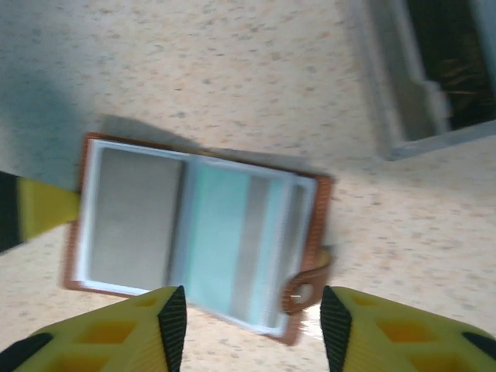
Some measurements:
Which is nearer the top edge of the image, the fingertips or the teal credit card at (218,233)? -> The teal credit card at (218,233) is nearer the top of the image than the fingertips.
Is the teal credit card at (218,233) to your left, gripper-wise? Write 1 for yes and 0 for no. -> 1
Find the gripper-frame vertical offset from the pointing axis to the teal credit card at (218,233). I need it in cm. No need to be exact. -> The gripper's vertical error to the teal credit card at (218,233), expressed in its own frame, is 3 cm down.
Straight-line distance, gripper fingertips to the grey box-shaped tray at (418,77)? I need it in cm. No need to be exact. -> About 11 cm from the grey box-shaped tray at (418,77).
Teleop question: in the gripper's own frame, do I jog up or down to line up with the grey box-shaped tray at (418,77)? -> In the tool frame, the vertical direction toward the grey box-shaped tray at (418,77) is up.
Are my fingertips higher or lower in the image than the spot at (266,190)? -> The fingertips are lower in the image.
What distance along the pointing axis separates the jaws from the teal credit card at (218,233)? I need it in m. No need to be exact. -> The teal credit card at (218,233) is 0.08 m ahead.
